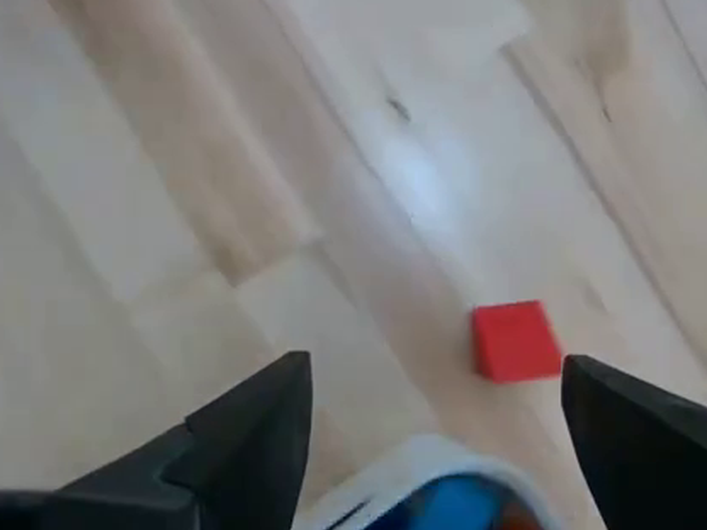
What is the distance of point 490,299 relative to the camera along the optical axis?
23.8cm

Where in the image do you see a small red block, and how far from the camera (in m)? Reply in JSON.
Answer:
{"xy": [519, 342], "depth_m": 0.220}

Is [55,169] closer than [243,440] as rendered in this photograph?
No

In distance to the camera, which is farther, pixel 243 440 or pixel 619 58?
pixel 619 58

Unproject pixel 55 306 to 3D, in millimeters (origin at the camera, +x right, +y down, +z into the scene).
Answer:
(-126, 18, 243)

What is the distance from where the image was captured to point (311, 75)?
0.817 feet

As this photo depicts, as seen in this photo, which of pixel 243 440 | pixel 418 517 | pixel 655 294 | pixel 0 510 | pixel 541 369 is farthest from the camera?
pixel 655 294

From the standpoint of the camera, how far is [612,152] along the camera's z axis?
0.794 ft

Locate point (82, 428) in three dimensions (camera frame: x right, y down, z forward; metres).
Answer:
(-0.114, 0.069, 0.238)

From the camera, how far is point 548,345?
0.218 metres

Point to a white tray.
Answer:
(384, 490)

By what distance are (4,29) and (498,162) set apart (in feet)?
0.739

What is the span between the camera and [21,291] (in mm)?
244

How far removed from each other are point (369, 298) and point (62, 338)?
0.433 feet

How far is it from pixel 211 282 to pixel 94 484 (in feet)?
0.606

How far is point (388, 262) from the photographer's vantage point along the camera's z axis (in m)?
0.241

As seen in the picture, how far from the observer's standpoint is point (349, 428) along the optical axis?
235 mm

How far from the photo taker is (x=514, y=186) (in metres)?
0.242
